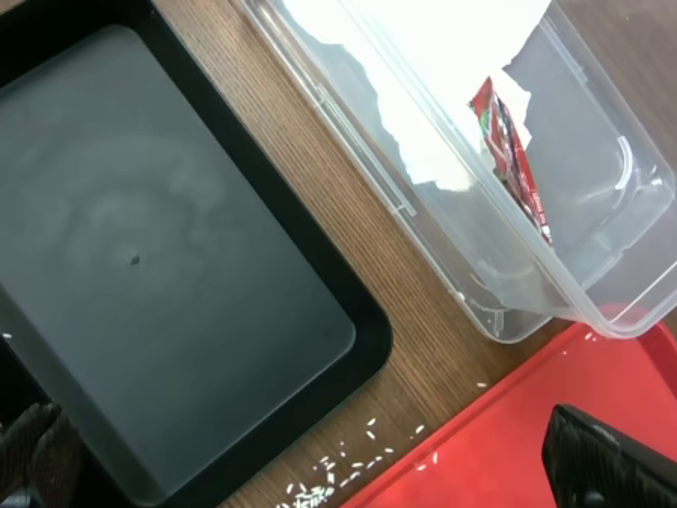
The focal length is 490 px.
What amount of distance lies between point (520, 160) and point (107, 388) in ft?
0.88

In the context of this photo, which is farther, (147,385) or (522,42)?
(522,42)

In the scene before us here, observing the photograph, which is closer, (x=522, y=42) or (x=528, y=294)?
(x=528, y=294)

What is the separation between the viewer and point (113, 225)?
0.28 meters

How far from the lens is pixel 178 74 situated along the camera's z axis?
0.975ft

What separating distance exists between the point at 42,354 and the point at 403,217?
231 mm

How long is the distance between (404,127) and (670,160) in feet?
0.65

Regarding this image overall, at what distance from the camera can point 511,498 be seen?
32.4 cm

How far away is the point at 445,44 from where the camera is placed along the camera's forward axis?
33.6cm

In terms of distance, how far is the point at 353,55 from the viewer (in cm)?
30.9

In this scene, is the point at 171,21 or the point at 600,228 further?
the point at 600,228

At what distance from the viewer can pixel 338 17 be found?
298 mm

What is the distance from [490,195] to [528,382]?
0.545 ft

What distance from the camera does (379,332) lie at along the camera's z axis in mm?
313

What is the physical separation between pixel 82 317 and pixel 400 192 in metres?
0.21

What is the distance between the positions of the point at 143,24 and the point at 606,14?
0.30 m

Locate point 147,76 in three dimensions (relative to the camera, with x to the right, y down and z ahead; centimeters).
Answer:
(-11.7, -10.9, 29.4)

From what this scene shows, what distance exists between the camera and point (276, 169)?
1.002ft

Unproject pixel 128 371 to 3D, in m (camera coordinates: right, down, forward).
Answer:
(-0.121, 0.068, 0.276)

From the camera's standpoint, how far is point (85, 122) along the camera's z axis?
283mm

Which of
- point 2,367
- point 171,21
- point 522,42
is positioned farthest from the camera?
point 522,42

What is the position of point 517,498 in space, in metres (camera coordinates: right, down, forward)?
(0.117, 0.160, 0.325)

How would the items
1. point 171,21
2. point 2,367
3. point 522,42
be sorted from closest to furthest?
point 2,367 < point 171,21 < point 522,42
